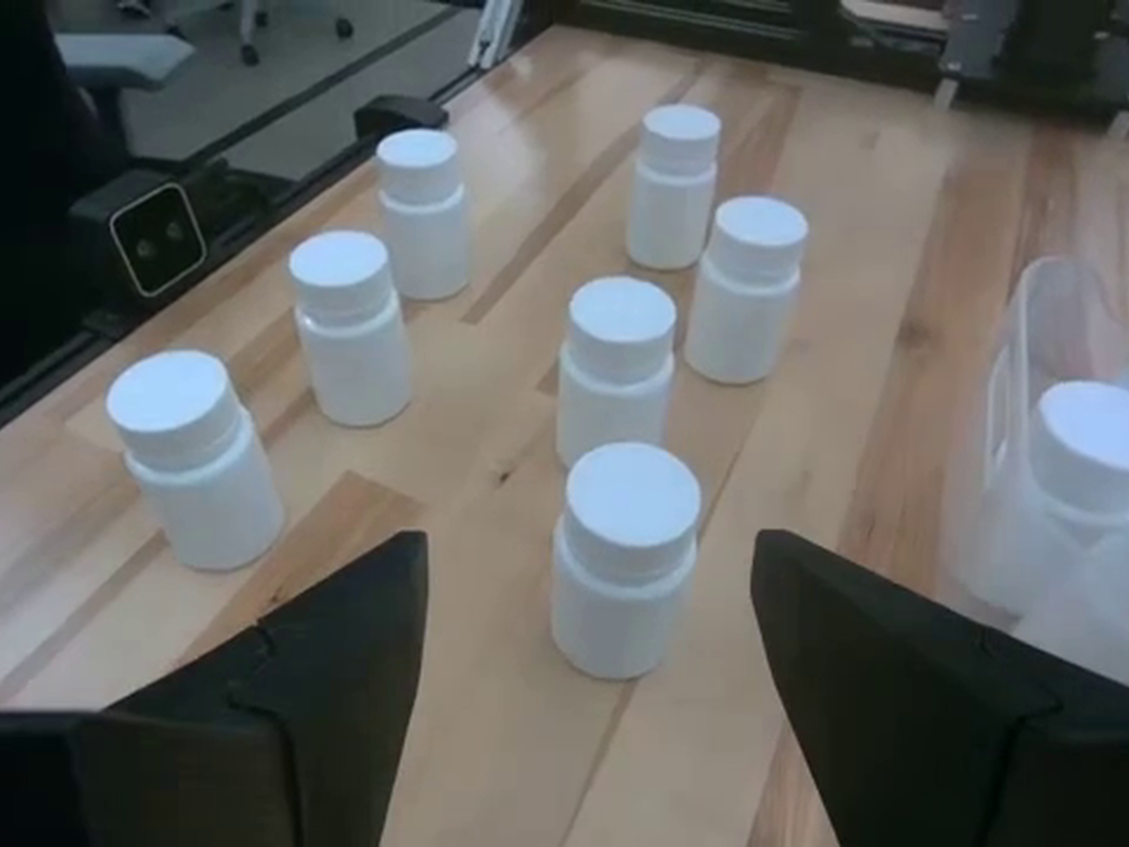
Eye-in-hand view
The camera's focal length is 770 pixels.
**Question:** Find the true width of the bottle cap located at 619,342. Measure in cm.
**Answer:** 3.4 cm

